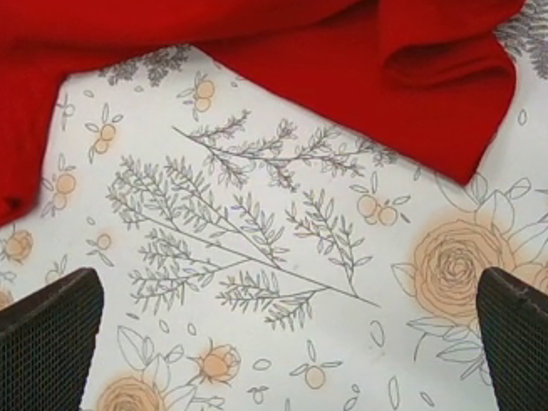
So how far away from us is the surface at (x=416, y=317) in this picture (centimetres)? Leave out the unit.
26.9
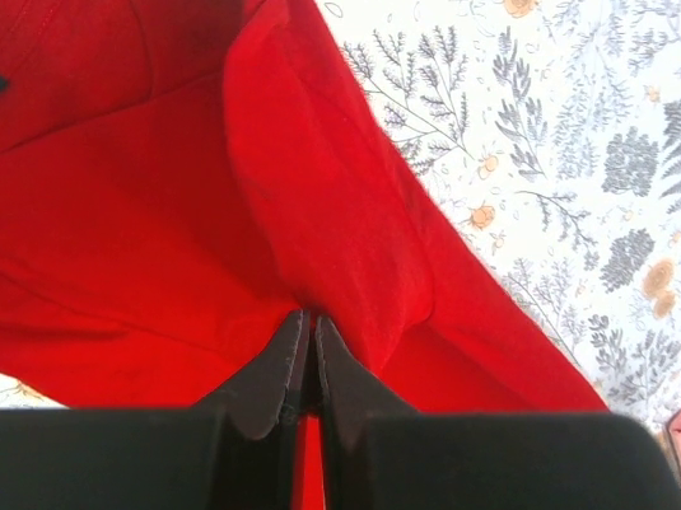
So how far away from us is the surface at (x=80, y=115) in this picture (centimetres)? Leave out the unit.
22.8
